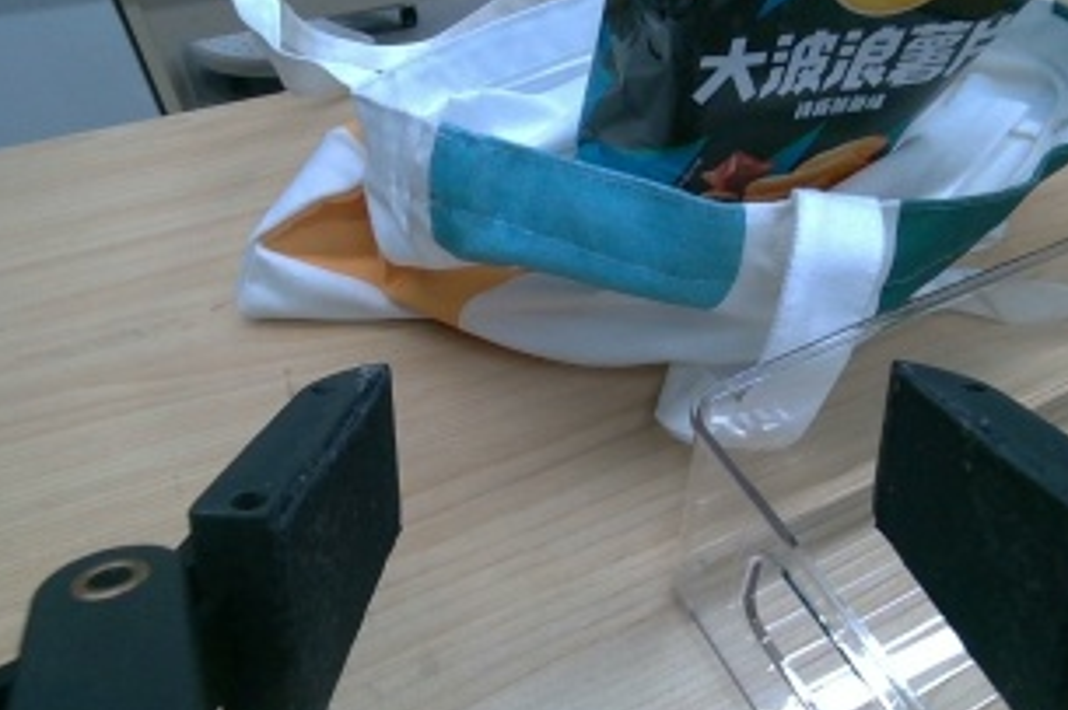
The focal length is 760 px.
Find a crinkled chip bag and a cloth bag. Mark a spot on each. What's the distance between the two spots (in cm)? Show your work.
Crinkled chip bag: at (779, 54), depth ≈ 23.0 cm
Cloth bag: at (442, 222), depth ≈ 22.1 cm
Offset across the image ≈ 11.4 cm
Depth offset = 23.0 - 22.1 = 0.9 cm
Total distance = sqrt(offset across the image^2 + depth offset^2) = sqrt(11.4^2 + 0.9^2) = 11.4 cm
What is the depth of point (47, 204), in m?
0.39
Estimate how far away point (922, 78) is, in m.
0.26
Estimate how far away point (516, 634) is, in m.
0.22
